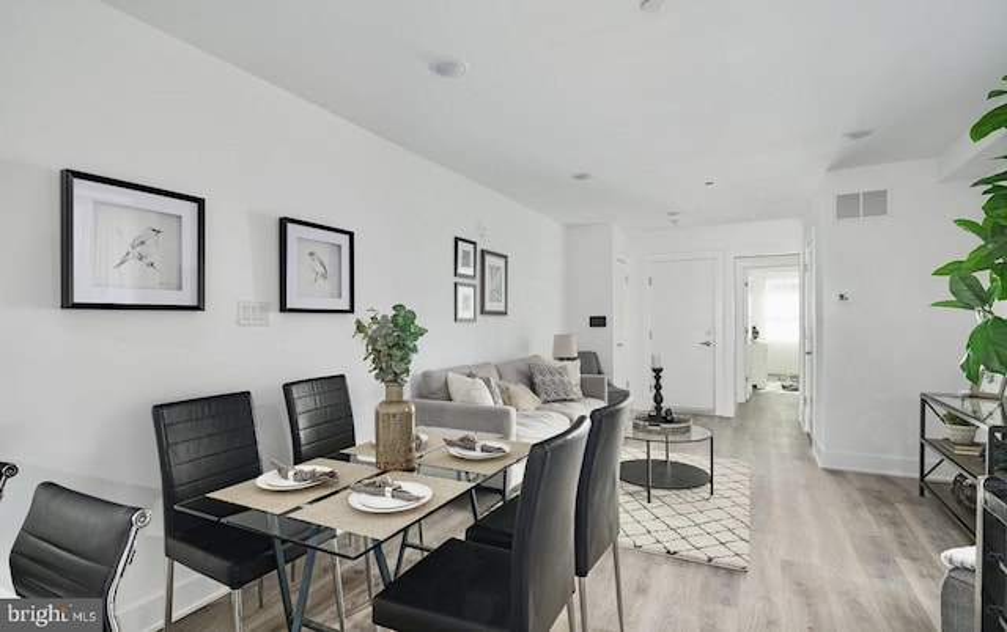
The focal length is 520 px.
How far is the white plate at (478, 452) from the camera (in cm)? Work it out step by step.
Edge pixels: (450, 454), (510, 449)
Actual size ≈ 23.5 cm
Apparent size = √((510 − 450)² + (454 − 449)²) = 60 px
Depth = focal length × actual size ÷ apparent size = 520 × 23.5 ÷ 60 = 203.7 cm
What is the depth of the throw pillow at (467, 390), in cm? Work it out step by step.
Edge pixels: (447, 386), (491, 394)
Actual size ≈ 31.1 cm
Apparent size = √((491 − 447)² + (394 − 386)²) = 45 px
Depth = focal length × actual size ÷ apparent size = 520 × 31.1 ÷ 45 = 359.4 cm
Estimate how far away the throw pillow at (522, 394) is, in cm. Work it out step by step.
Edge pixels: (497, 386), (540, 406)
Actual size ≈ 37.5 cm
Apparent size = √((540 − 497)² + (406 − 386)²) = 47 px
Depth = focal length × actual size ÷ apparent size = 520 × 37.5 ÷ 47 = 414.9 cm
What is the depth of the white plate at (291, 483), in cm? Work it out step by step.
Edge pixels: (255, 484), (335, 472)
Actual size ≈ 26.2 cm
Apparent size = √((335 − 255)² + (484 − 472)²) = 81 px
Depth = focal length × actual size ÷ apparent size = 520 × 26.2 ÷ 81 = 168.2 cm
